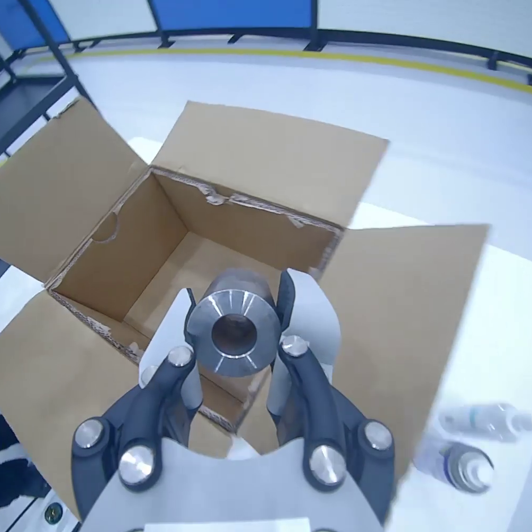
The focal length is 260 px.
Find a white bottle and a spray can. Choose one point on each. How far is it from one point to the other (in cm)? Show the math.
White bottle: pixel (484, 419), depth ~ 24.3 cm
Spray can: pixel (464, 467), depth ~ 21.8 cm
Offset in the image plane ~ 5.2 cm
Depth offset = 24.3 - 21.8 = 2.5 cm
Total distance = sqrt(offset in the image plane**2 + depth offset**2) = sqrt(5.2**2 + 2.5**2) = 5.8 cm
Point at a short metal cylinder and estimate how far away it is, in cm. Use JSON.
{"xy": [233, 333], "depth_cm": 10.4}
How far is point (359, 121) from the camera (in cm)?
144.5
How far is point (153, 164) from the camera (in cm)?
37.6
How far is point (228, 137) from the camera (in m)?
0.348
